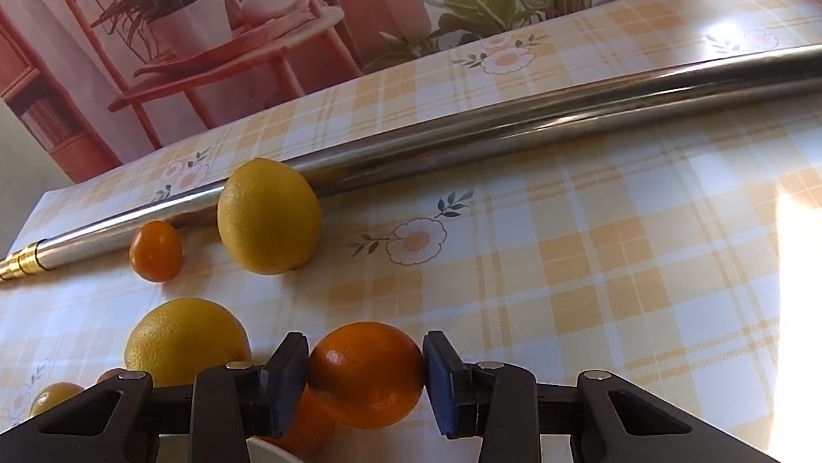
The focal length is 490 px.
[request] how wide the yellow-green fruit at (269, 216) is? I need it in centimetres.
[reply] I'd estimate 5.3 cm.
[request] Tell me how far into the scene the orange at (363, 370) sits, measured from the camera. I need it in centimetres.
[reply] I'd estimate 12.2 cm.
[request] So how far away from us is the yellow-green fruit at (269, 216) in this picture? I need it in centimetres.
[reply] Depth: 23.4 cm.
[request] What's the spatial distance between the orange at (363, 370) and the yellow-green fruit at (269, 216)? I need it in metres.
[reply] Roughly 0.128 m in a straight line.
